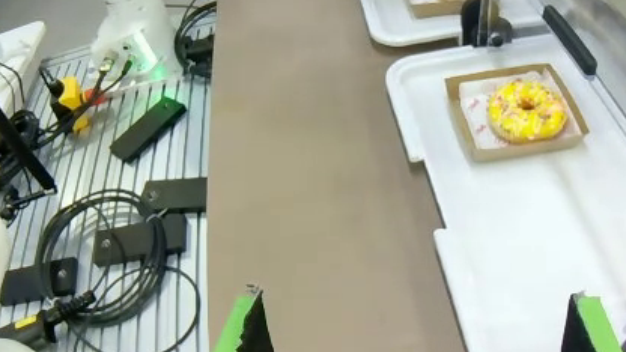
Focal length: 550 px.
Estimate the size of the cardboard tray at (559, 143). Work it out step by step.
True size ~ 14.9 cm
Opposite edges: (455, 122), (574, 102)
Apparent size = sqrt((574 - 455)**2 + (122 - 102)**2) = 121 px
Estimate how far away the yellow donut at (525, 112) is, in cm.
65.7
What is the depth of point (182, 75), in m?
1.013
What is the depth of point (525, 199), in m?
0.574
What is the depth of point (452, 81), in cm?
67.5
